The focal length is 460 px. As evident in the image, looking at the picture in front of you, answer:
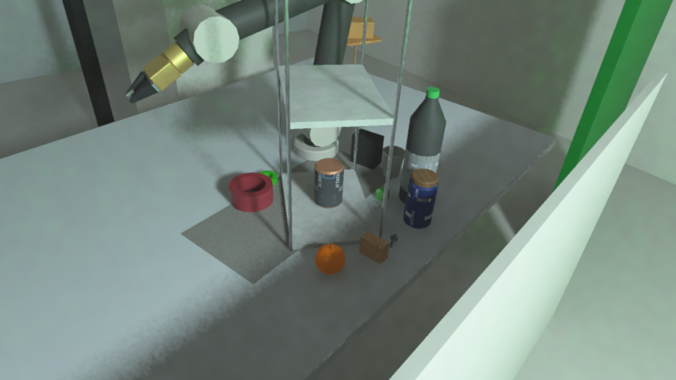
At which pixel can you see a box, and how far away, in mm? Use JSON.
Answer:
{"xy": [374, 247], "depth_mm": 1011}

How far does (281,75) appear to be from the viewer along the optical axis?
3.482 feet

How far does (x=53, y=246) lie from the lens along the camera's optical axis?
1.02 m

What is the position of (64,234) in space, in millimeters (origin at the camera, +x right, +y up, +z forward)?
(-636, -103, 1062)

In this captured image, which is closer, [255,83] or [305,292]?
[305,292]

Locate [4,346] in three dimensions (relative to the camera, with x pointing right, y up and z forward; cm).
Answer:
(-59.4, -27.9, 81.3)

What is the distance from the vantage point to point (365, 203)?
1185mm

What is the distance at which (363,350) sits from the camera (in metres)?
1.71

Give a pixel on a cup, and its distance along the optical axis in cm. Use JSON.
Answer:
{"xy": [395, 160], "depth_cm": 127.2}

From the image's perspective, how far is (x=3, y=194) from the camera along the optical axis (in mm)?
1177

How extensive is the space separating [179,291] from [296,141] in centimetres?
61.7

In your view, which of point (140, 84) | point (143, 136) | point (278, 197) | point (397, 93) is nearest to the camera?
point (397, 93)

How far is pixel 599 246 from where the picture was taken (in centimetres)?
226.5

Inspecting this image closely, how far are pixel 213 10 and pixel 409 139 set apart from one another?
0.56 metres

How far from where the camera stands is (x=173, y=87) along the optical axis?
2067 millimetres

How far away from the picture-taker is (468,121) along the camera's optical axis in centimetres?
164.4

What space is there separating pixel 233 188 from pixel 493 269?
0.73 m

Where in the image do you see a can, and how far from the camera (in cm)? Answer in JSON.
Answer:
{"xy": [328, 182], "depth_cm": 111.3}

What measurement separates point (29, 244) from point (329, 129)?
0.80 meters

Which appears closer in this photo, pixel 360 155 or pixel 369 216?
pixel 369 216

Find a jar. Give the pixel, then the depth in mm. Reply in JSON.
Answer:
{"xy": [421, 198], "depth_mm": 1074}
